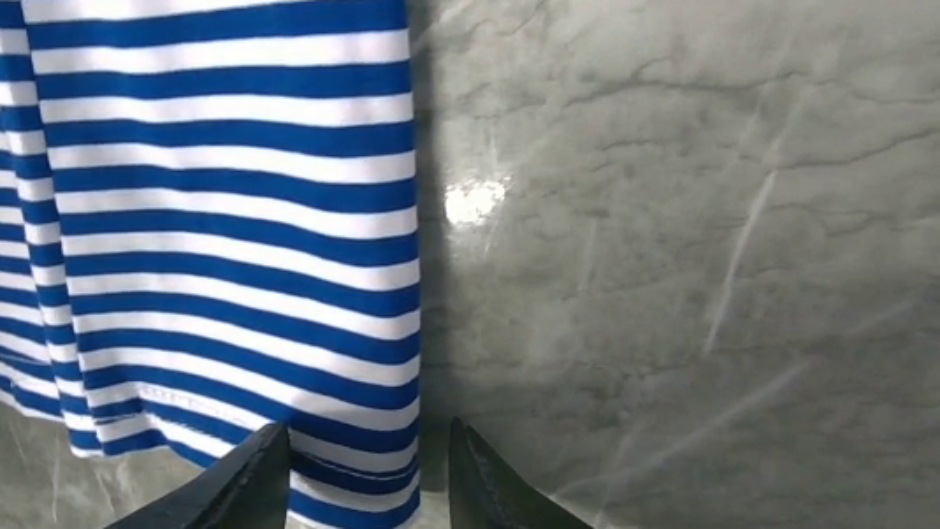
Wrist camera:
Measured against the claw, the striped cloth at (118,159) lies left.
The along-axis distance from the fingertips to the striped cloth works out to 0.044 m.
